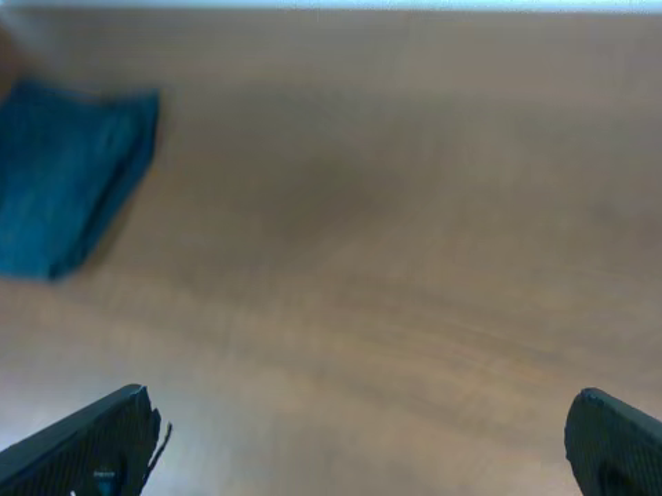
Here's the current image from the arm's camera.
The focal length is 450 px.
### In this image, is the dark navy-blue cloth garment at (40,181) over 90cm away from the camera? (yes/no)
No

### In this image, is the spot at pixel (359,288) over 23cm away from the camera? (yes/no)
Yes

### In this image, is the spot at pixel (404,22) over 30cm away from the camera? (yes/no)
Yes

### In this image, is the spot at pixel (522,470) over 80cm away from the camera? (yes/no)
No

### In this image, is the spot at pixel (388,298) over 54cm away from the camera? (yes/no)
No

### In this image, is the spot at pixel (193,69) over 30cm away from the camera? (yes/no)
Yes

